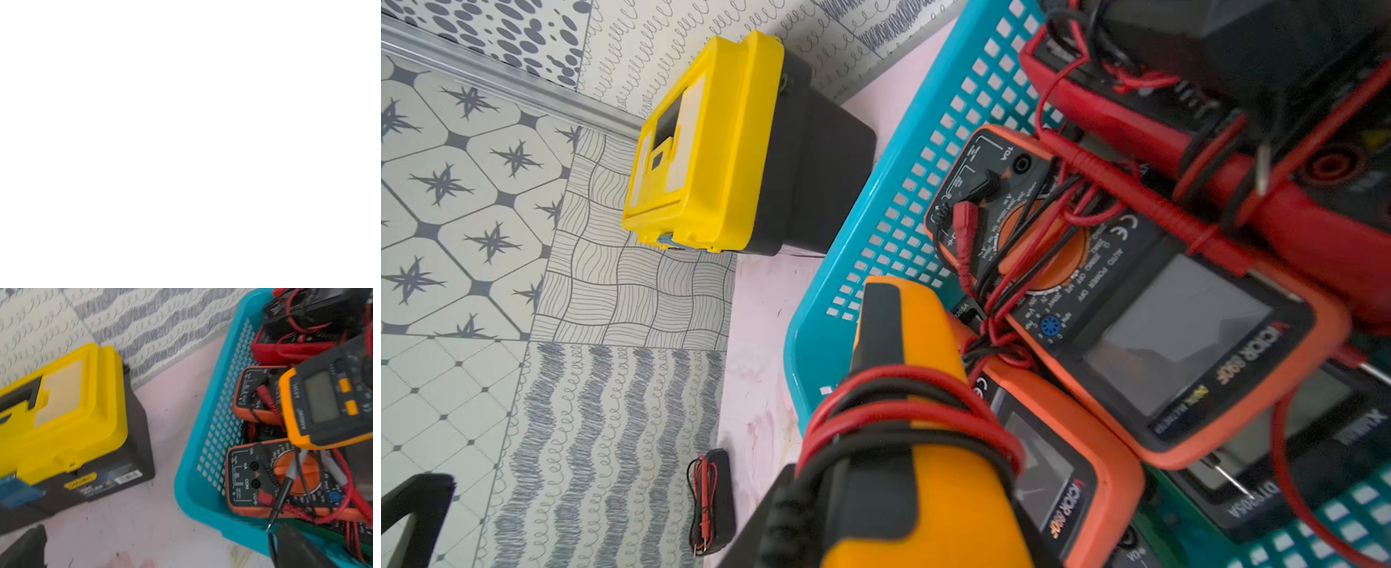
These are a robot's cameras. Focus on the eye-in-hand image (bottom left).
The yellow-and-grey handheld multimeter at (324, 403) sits 15.6 centimeters from the gripper's fingertips.
